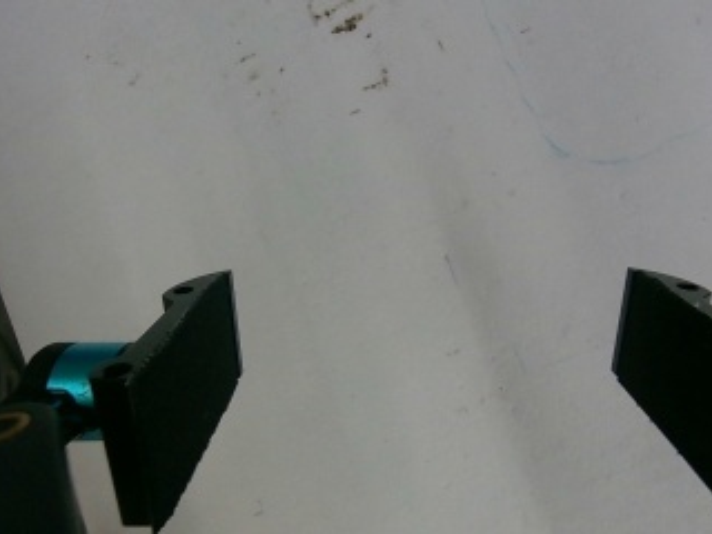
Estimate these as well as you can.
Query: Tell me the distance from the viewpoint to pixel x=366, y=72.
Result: 23.8 centimeters
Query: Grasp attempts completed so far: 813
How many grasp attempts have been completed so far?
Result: 813 grasp attempts
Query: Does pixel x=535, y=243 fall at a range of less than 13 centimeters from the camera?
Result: no
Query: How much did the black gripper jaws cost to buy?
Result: The photo gives no way to tell what the jaws cost.
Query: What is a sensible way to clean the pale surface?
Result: Wipe it gently with a damp cloth.
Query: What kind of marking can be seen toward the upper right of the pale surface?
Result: There is a thin, faint blue curved line there.
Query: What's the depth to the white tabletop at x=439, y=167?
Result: 23.1 centimeters
